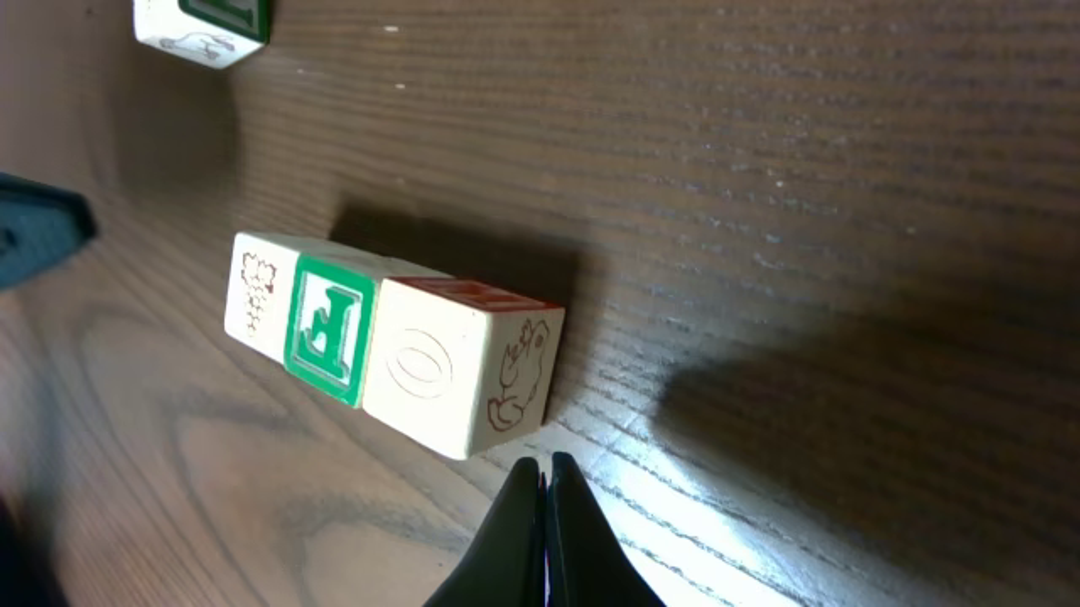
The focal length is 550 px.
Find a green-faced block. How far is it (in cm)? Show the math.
Position in the image: (328, 334)
Endpoints: (319, 389), (338, 265)
Size in pixels = √((338 - 319)² + (389 - 265)²) = 125 px
Physical size ≈ 2.9 cm
Distance from the camera = focal length · physical size / size in pixels = 550 · 2.9 / 125 = 12.8 cm
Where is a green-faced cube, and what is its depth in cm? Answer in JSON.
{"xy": [211, 32], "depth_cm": 17.8}
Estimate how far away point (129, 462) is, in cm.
26.1
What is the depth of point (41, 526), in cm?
33.4
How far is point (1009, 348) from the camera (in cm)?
8.2
